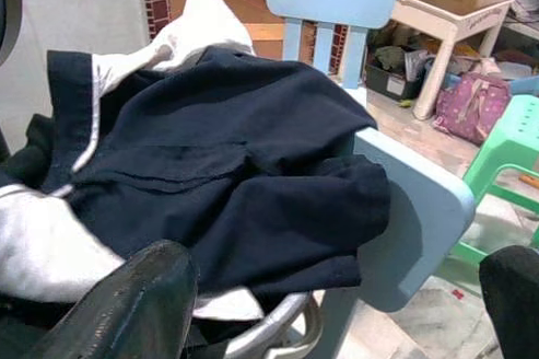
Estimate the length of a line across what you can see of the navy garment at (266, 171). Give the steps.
True size ≈ 29.7 cm
Opposite edges: (52, 163), (384, 176)
Size in the image = sqrt((384 - 52)^2 + (176 - 163)^2) = 332 px
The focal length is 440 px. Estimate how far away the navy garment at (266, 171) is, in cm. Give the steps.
Distance from the camera = focal length * true size / size in the image = 440 * 29.7 / 332 = 39.4 cm
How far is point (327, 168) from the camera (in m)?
0.38
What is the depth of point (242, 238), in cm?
34.4
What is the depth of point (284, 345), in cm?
35.7
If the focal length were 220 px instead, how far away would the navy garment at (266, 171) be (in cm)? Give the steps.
Distance from the camera = focal length * true size / size in the image = 220 * 29.7 / 332 = 19.7 cm
